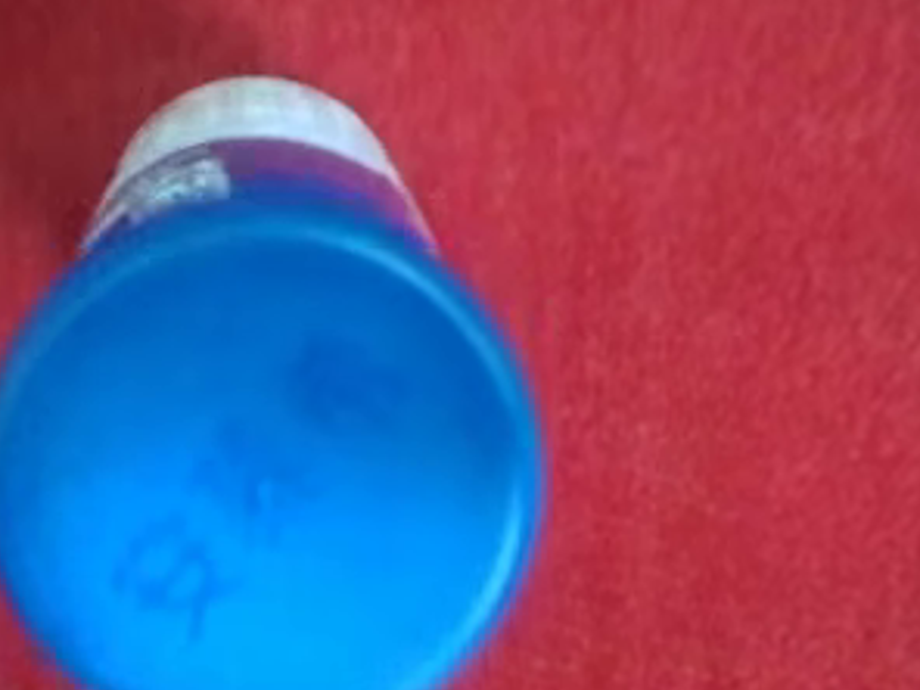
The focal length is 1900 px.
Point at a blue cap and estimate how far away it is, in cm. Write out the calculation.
Pixel: (256, 480)
Endpoints: (66, 277), (459, 671)
Apparent size = √((459 - 66)² + (671 - 277)²) = 556 px
True size ≈ 4.9 cm
Distance = focal length · true size / apparent size = 1900 · 4.9 / 556 = 16.7 cm
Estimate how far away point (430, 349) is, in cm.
16.5
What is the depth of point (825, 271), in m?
0.352
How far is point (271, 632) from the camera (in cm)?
16.9
